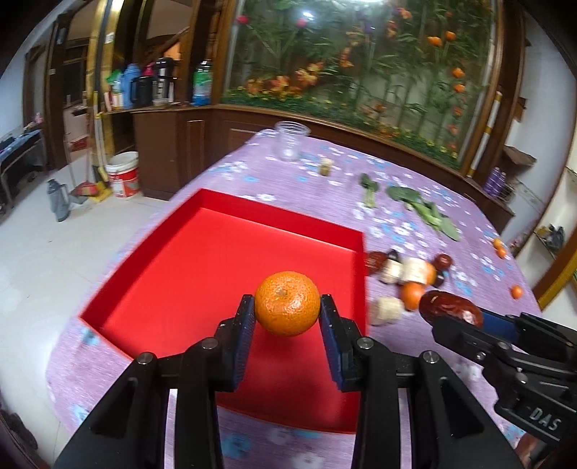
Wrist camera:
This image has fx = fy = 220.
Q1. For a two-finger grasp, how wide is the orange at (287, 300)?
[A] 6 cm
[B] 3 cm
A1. B

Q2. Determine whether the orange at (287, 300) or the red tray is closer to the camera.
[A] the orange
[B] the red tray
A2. A

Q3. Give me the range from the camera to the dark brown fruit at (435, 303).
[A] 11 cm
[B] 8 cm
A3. A

